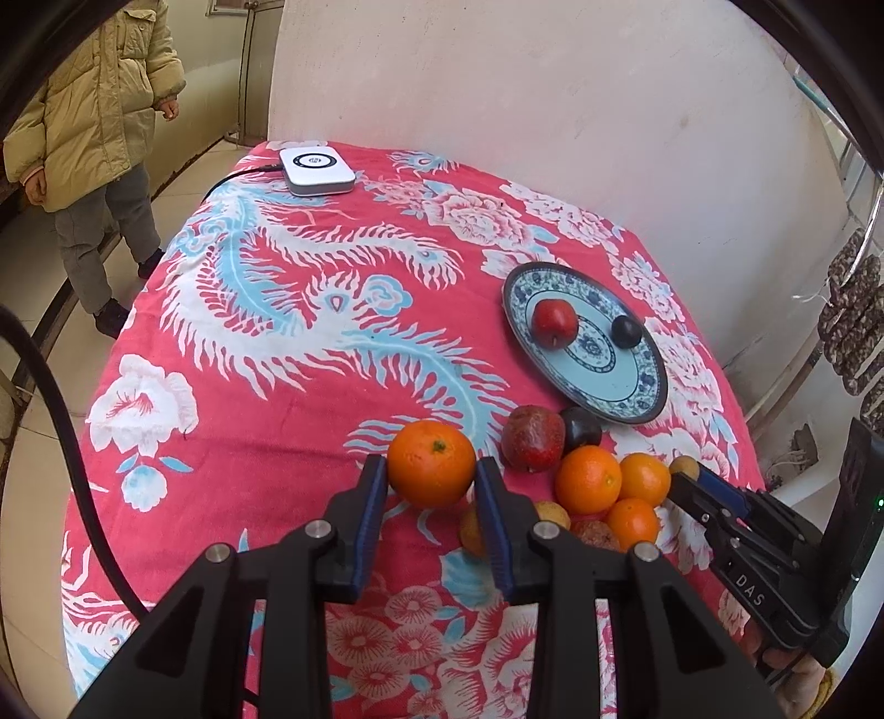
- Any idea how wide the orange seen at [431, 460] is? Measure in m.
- 0.032 m
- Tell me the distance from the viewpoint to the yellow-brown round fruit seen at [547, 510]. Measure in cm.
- 13.0 cm
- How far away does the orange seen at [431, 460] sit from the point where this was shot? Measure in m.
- 0.112 m
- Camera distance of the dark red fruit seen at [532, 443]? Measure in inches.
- 5.6 in
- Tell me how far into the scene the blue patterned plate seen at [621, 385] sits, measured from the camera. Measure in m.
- 0.212 m
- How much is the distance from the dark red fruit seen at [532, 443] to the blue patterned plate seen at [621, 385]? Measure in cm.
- 11.8 cm
